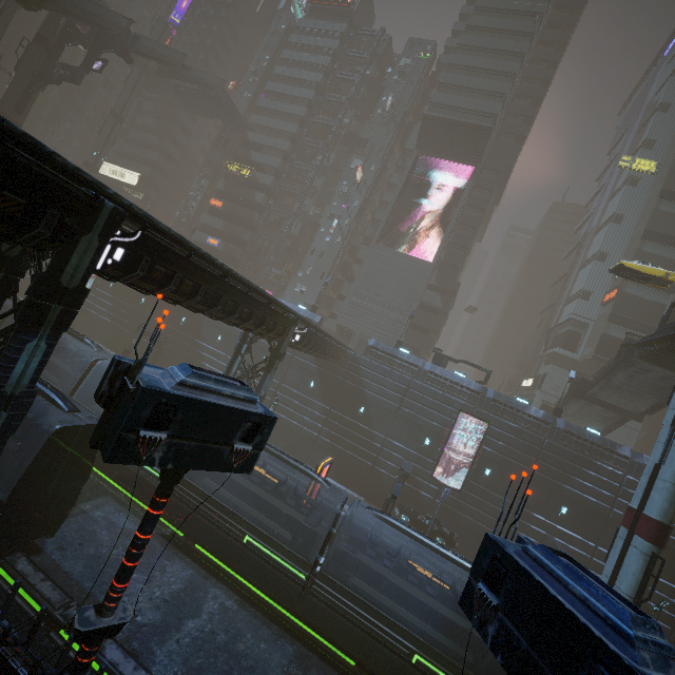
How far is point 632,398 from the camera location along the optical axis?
95.6 feet

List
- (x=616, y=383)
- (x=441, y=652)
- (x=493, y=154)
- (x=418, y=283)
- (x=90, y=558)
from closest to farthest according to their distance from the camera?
1. (x=441, y=652)
2. (x=90, y=558)
3. (x=616, y=383)
4. (x=418, y=283)
5. (x=493, y=154)

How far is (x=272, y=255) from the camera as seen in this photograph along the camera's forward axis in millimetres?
49938

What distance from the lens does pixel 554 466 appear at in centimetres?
2812

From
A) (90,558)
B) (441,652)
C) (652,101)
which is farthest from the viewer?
(652,101)

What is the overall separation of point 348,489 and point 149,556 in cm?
1925

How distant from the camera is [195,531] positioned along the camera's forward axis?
54.0 ft

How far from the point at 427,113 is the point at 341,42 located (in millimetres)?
22388

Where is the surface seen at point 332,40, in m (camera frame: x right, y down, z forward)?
(-0.74, -46.49, 52.84)

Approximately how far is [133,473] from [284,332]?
35.5 ft

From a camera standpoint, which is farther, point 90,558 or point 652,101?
point 652,101

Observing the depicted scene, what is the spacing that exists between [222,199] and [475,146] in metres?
37.3

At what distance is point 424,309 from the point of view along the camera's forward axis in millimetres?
47281

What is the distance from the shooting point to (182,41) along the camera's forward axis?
210 feet

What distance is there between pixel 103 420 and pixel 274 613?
49.5 feet

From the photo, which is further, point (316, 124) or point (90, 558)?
point (316, 124)

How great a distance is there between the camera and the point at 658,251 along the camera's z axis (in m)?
43.6

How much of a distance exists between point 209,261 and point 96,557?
1343 centimetres

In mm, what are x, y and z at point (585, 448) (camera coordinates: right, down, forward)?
(20606, 9231, 28000)

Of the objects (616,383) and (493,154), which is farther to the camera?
(493,154)

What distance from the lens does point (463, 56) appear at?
45.2 metres

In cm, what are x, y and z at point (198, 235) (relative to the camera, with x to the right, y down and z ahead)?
(-2173, -1595, 5288)

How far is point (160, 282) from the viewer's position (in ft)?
36.4
